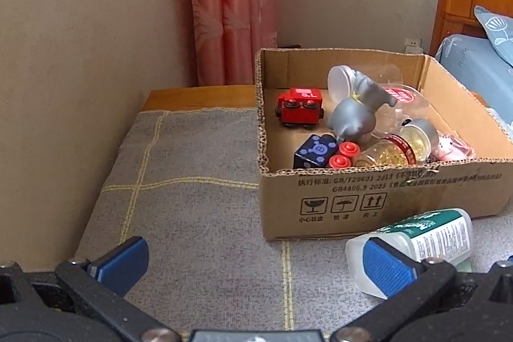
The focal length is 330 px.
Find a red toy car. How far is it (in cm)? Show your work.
Position in the image: (300, 106)
Opposite edges: (276, 107), (322, 108)
Span in pixels = sqrt((322 - 276)^2 + (108 - 107)^2) = 46 px
Real span ≈ 5.1 cm
Distance from the camera = focal length * real span / span in pixels = 330 * 5.1 / 46 = 36.6 cm
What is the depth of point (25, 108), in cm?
21.4
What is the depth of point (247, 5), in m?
0.662
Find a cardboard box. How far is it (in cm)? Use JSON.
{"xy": [354, 200], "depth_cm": 24.4}
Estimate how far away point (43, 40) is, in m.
0.228
